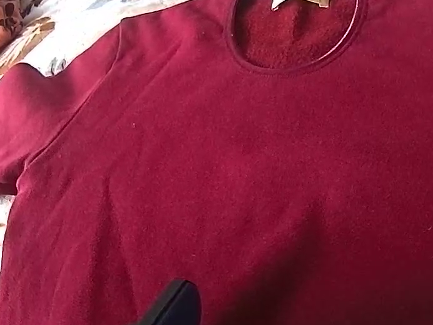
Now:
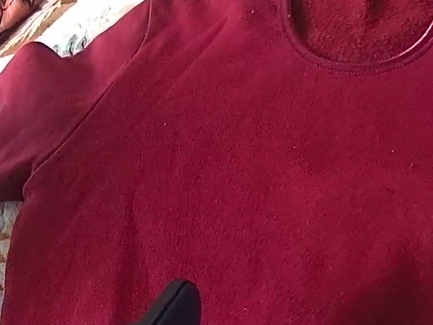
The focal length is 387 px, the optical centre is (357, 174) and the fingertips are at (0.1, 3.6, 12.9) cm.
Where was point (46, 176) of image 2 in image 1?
[37, 170]
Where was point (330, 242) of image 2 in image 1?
[257, 203]
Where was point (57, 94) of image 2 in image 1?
[43, 106]
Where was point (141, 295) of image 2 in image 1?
[115, 253]
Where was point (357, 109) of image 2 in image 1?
[282, 104]
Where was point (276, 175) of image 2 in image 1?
[218, 157]
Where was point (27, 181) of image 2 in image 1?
[21, 175]
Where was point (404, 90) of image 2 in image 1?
[320, 86]
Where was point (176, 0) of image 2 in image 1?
[141, 25]
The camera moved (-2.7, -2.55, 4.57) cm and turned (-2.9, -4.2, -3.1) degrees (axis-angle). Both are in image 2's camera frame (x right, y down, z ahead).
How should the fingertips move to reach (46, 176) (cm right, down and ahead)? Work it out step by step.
Same point in image 1: (37, 170)
Lens distortion: too large to triangulate
Depth: about 17.0 cm
Right of the camera: about -17.9 cm
Down from the camera: about 0.1 cm
Offset = (right, down, depth) - fingertips = (-17.9, 0.1, 17.0) - (0.1, 3.6, 12.9) = (-18.0, -3.5, 4.1) cm
Between the fingers? no
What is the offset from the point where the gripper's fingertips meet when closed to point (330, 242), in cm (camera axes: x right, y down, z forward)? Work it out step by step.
Same point in image 1: (257, 203)
Lens distortion: small
Without the rotation = (257, 203) rotated by (2.9, 4.2, 3.1) degrees = (286, 178)
Parallax in y = 178 - 242 = -64 px
Pixels from centre = 178 - 174 = 4 px
Depth = (focal length * move down - pixels from centre * move ahead) / parallax = (387 * (-2.55) - 4 * 4.57) / (-64) = (-986.85 - 18.28) / (-64) = -1005.13 / (-64) = 15.7 cm
Right of the camera = (x - centre x) * depth / focal length = (330 - 357) * 15.7 / 387 = -1.1 cm
Down from the camera = (y - centre y) * depth / focal length = (242 - 174) * 15.7 / 387 = 2.8 cm
Offset = (right, down, depth) - fingertips = (-1.1, 2.8, 15.7) - (0.1, 3.6, 12.9) = (-1.2, -0.8, 2.8) cm
Between the fingers? no
